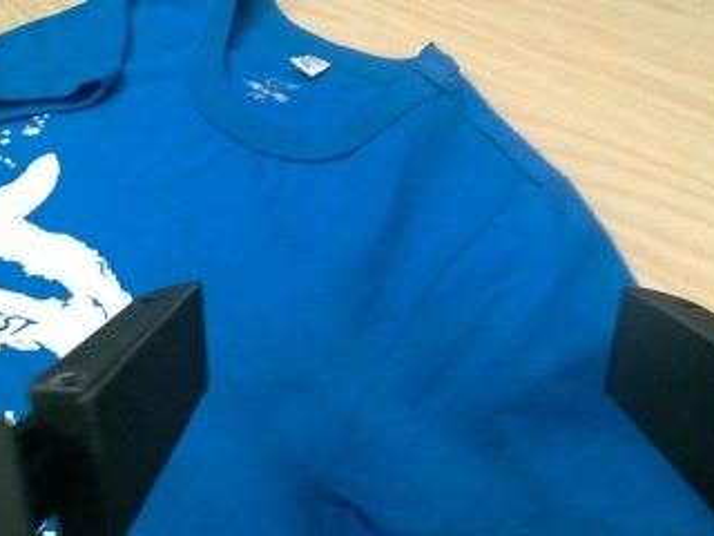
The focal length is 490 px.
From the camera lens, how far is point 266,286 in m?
0.154

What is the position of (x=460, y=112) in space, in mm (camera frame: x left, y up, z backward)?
(-41, 61, -190)

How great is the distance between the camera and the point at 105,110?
213 mm

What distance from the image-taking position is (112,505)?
61 mm

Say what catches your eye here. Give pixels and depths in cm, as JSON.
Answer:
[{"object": "flat shoulder cloth", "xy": [389, 257], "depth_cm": 15.7}]

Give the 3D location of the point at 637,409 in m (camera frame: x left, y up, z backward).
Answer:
(-0.052, -0.026, -0.089)

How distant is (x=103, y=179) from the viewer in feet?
0.615

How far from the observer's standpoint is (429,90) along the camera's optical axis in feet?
0.631

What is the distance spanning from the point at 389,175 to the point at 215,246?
0.067m

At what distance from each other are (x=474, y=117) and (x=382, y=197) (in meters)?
0.052

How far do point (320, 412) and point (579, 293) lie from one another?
8.2cm

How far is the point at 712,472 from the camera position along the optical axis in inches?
2.77

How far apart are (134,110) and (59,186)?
0.049 meters

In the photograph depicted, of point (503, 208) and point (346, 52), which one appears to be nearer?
point (503, 208)

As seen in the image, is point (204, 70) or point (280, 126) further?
point (204, 70)

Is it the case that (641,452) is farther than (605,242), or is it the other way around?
(605,242)

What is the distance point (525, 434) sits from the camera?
0.120 m

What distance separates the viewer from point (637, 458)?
4.53 inches
